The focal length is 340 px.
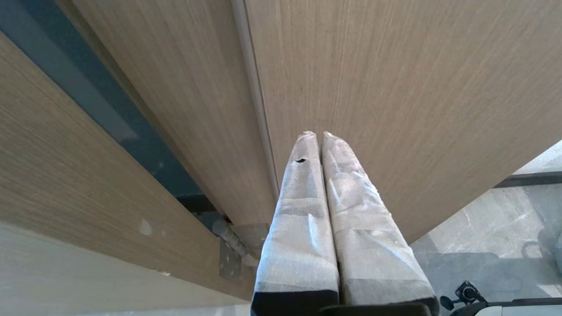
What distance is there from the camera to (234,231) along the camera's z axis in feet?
1.411

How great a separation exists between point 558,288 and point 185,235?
74.5 centimetres

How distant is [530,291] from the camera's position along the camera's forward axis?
2.117ft

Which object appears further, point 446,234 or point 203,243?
point 446,234

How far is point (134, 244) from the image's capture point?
0.205 metres

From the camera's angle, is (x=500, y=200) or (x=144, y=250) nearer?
(x=144, y=250)

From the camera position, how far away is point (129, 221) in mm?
198

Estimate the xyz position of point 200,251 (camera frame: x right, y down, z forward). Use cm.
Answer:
(-7.6, 8.8, 32.2)

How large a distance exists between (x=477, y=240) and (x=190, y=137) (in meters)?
0.693

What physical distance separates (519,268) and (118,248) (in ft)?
2.497

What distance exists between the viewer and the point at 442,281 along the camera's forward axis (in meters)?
0.663

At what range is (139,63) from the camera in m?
0.152

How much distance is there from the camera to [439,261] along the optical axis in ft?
2.227

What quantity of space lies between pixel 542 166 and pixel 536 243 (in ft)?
0.580

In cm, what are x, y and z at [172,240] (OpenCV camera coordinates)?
(-8.1, 6.2, 25.6)

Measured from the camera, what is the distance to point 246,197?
0.323m

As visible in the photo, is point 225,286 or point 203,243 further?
point 225,286

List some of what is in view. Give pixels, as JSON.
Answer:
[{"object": "wood panel", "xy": [424, 72]}]
